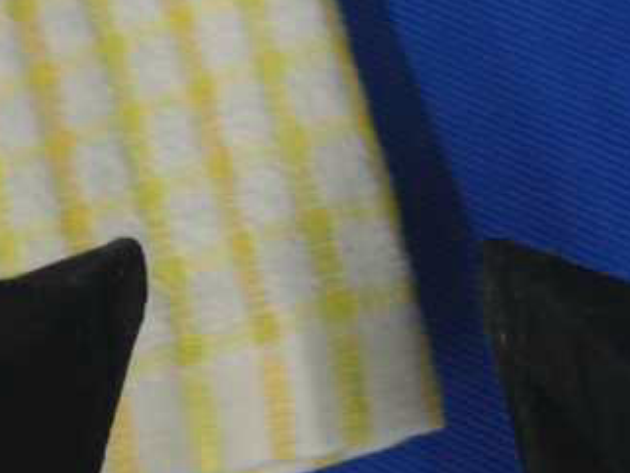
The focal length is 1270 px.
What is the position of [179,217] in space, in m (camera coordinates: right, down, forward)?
(-0.022, -0.003, 0.204)

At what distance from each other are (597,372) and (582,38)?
4.32 inches

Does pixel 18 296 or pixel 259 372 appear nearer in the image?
pixel 18 296

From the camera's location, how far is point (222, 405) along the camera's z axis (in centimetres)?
19.5

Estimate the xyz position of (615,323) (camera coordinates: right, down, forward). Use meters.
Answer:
(0.027, 0.008, 0.115)

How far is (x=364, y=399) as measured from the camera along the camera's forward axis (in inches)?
7.37

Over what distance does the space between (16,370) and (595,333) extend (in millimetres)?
50

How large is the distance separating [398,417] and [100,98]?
2.91 inches

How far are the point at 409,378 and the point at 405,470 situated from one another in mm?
20

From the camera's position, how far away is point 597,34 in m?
0.206

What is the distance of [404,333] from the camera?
0.615ft

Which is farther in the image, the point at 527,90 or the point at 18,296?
the point at 527,90

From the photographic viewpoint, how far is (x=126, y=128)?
0.689ft

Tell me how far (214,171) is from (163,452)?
0.148ft

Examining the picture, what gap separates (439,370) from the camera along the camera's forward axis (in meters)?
0.201

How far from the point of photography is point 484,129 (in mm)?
207

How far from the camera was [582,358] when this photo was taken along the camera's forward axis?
0.112m

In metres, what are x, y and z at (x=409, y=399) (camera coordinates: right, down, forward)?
(0.014, 0.024, 0.185)

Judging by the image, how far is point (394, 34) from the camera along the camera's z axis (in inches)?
8.37

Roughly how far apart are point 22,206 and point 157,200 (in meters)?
0.024
